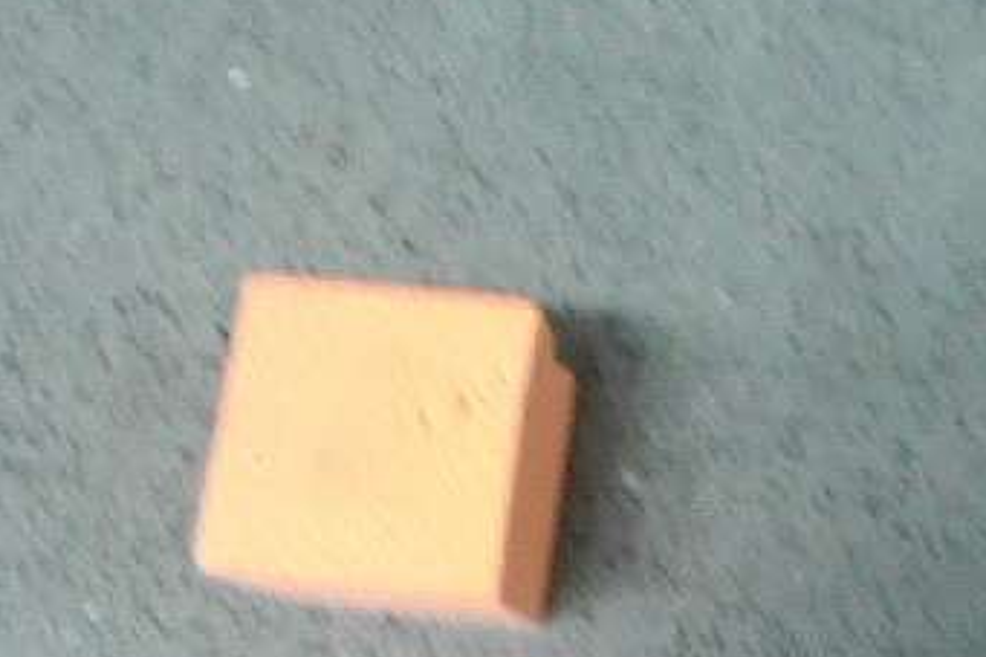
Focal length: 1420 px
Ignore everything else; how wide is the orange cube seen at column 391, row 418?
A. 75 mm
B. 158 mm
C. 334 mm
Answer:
A
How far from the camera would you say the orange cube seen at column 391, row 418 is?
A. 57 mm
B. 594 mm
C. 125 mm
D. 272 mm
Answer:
D
